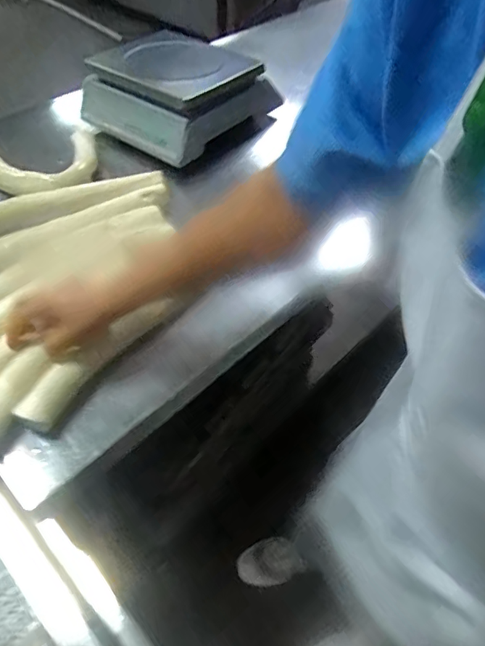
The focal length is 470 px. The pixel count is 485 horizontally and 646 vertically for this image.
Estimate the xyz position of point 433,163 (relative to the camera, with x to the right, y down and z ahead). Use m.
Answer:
(0.102, -0.085, 0.254)

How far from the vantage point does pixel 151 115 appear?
888 millimetres

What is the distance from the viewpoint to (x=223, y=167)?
918mm

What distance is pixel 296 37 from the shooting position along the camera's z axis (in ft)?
5.71

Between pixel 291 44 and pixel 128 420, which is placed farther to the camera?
pixel 291 44

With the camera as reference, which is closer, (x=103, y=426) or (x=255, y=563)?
(x=103, y=426)

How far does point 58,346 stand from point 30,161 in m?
0.66

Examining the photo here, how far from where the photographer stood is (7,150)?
0.98m

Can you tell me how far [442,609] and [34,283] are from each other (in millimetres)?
695

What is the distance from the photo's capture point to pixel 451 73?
0.844ft

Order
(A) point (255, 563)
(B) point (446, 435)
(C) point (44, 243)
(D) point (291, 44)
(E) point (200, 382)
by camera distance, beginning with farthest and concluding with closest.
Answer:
1. (D) point (291, 44)
2. (A) point (255, 563)
3. (C) point (44, 243)
4. (E) point (200, 382)
5. (B) point (446, 435)

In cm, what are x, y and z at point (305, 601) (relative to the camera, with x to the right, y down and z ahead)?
(15.5, 68.9, 117.1)

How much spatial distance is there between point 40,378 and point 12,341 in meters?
0.07

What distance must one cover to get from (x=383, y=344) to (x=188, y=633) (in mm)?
852

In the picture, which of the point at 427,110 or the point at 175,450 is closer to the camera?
the point at 427,110

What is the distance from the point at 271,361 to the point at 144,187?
0.40 m

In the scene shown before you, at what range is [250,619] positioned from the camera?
1128mm

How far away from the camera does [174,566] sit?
107.0 centimetres

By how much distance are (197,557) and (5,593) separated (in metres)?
0.72

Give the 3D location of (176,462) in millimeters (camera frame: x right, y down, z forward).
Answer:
(-110, 232, 789)

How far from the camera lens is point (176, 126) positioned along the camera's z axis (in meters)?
0.86

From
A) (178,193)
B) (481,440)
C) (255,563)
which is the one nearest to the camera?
(481,440)

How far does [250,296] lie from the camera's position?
68.3 centimetres
